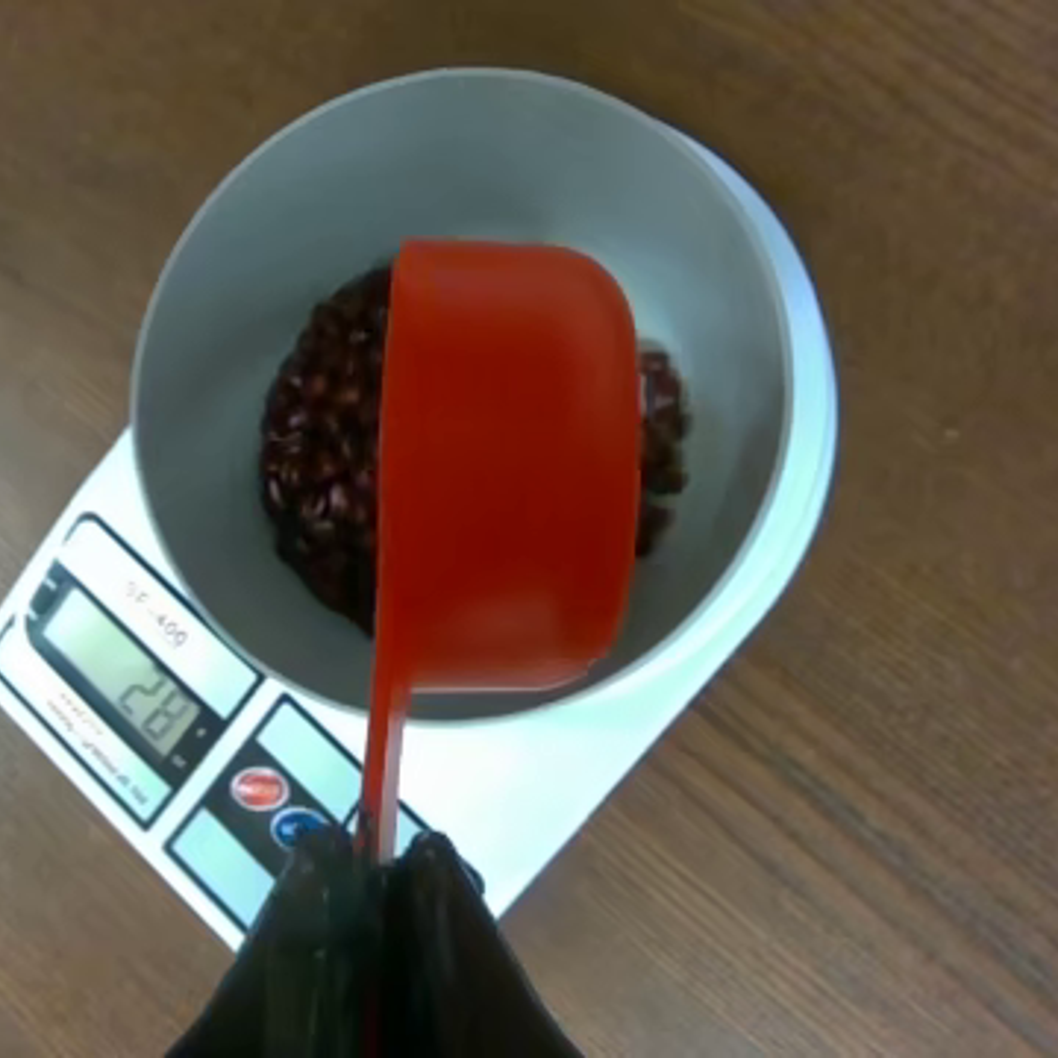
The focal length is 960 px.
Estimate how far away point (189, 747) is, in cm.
24.8
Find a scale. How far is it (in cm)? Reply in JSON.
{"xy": [213, 762], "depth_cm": 24.6}
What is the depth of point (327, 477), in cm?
20.8
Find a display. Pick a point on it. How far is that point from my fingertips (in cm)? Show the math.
Where the fingertips would meet: pixel (389, 878), depth: about 9.5 cm
Display: pixel (83, 633), depth: about 25.8 cm
Ahead = object depth - fingertip depth = 25.8 - 9.5 = 16.3 cm
Right of the fingertips: about -8.3 cm
Down from the fingertips: about -0.6 cm
Distance = sqrt(ahead^2 + right^2 + down^2) = sqrt(16.3^2 + (-8.3)^2 + (-0.6)^2) = 18.3 cm
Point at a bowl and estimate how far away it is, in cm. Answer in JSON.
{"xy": [506, 157], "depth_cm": 19.2}
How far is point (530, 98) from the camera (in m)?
0.176
